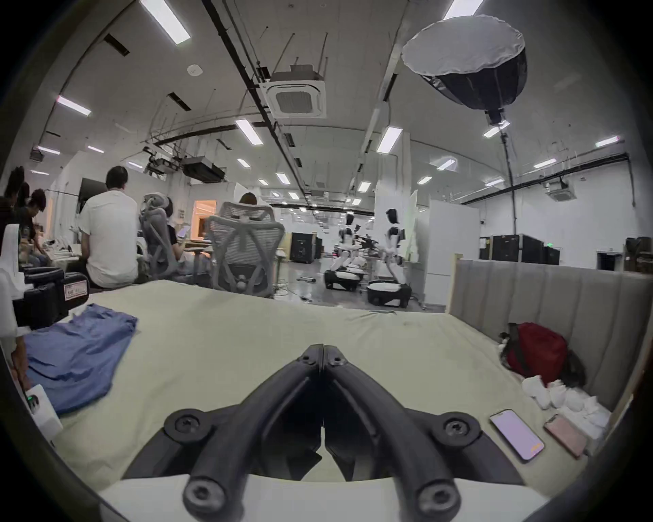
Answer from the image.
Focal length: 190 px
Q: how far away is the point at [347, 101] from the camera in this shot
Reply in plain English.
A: Roughly 4.06 metres from the viewpoint.
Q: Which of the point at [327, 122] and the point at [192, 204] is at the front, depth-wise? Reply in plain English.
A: the point at [327, 122]
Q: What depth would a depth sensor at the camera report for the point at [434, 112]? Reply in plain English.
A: Depth: 3.72 metres.
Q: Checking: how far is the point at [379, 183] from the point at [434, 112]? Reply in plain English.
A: Around 2.86 metres.
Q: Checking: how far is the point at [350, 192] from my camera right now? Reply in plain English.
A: The depth is 7.56 metres.
